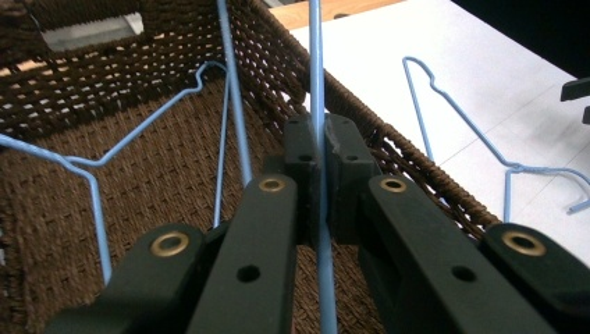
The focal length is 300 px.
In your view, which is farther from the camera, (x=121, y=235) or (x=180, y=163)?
(x=180, y=163)

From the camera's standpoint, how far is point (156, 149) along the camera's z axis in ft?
0.978

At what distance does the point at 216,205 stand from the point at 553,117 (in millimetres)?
503

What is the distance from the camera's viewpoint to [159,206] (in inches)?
10.45

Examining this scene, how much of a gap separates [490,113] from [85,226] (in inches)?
19.83

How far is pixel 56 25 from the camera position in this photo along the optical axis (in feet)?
0.806

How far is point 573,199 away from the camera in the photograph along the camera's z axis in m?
0.357

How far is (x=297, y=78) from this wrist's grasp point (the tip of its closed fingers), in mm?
176

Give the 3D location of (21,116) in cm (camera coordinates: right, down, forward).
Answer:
(-24.9, -4.6, 27.3)

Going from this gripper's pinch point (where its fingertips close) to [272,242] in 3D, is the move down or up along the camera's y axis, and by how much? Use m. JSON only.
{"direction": "down", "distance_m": 0.020}

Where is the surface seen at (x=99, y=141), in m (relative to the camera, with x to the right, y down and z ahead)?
(-0.191, -0.025, 0.293)

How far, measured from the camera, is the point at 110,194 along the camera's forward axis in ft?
0.869

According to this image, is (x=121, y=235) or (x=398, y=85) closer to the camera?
(x=121, y=235)

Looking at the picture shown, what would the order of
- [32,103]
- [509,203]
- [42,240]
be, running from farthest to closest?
[509,203] > [32,103] > [42,240]

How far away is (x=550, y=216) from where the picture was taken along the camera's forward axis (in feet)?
1.103

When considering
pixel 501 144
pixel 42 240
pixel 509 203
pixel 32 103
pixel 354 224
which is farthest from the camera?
pixel 501 144

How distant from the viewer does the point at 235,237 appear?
0.062m

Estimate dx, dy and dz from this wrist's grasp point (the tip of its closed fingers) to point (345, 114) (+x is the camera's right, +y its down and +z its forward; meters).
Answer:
(0.035, -0.036, 0.128)

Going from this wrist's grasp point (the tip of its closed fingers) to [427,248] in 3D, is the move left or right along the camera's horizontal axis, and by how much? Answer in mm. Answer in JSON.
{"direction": "right", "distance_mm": 21}

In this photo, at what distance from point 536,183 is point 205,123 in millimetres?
397

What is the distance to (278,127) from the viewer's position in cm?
32.8

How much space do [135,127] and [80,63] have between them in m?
0.073

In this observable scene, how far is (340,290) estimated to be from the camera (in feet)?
0.818

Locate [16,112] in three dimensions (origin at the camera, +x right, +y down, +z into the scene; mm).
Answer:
(-250, -49, 268)

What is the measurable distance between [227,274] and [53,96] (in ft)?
1.065

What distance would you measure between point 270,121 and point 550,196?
1.113 feet

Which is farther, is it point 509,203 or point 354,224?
point 509,203
